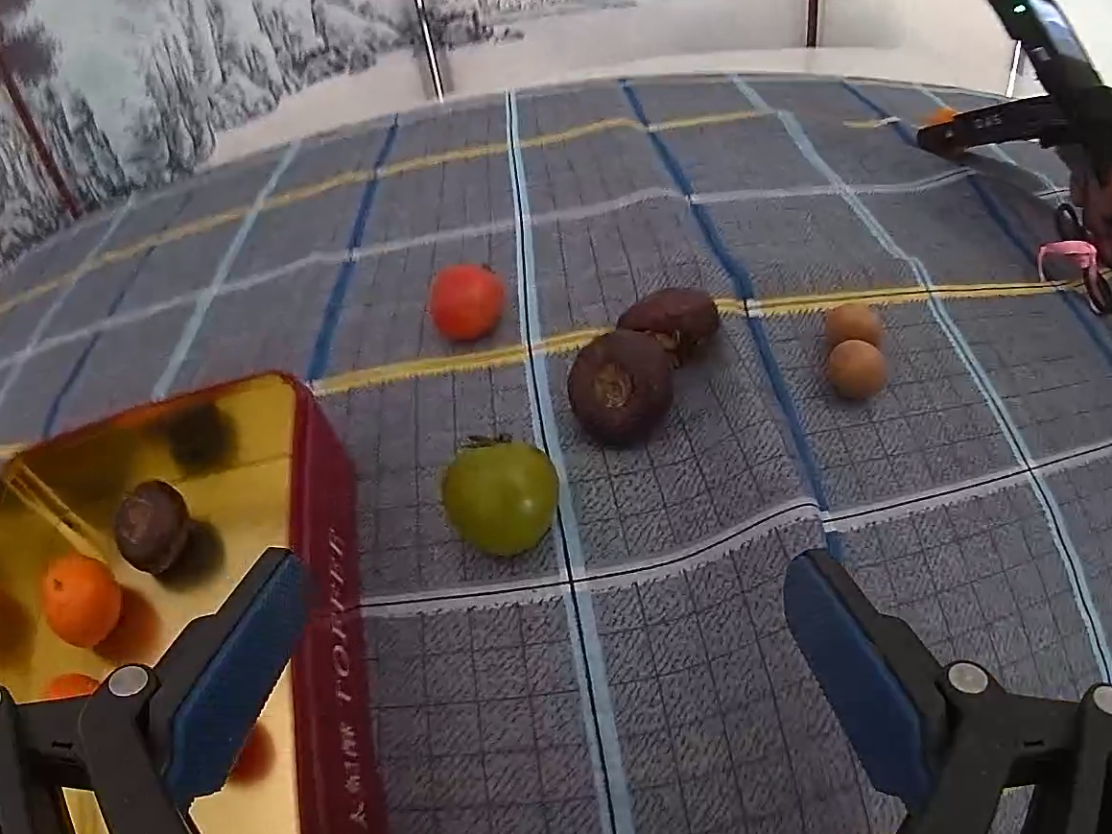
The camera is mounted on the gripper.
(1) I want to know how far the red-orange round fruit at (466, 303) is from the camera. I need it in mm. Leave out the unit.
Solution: 255
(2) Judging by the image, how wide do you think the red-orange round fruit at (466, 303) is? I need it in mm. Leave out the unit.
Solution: 36
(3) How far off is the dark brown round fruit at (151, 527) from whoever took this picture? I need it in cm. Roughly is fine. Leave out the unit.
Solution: 19
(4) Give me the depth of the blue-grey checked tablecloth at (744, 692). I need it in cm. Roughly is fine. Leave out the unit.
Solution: 15
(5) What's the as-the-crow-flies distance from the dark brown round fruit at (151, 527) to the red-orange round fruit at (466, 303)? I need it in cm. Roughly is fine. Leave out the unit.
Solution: 16
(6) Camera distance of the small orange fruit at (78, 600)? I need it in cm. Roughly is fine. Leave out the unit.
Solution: 16
